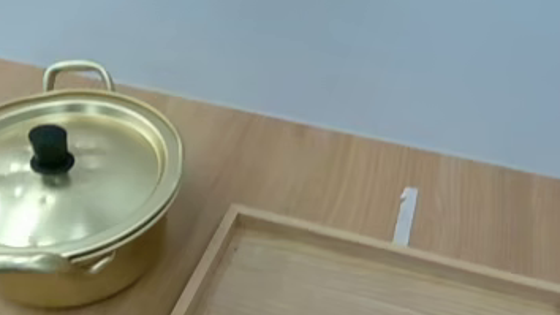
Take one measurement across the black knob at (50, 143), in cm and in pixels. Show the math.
True size ≈ 3.2 cm
Opposite edges: (49, 125), (52, 174)
Size in pixels = √((52 − 49)² + (174 − 125)²) = 49 px
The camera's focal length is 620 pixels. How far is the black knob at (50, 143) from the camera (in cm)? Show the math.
Distance = focal length × true size / size in pixels = 620 × 3.2 / 49 = 40.5 cm
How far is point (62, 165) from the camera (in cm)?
40.0
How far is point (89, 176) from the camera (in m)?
0.399
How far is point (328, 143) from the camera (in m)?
0.562
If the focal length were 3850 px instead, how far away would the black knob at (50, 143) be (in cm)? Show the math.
Distance = focal length × true size / size in pixels = 3850 × 3.2 / 49 = 251.4 cm
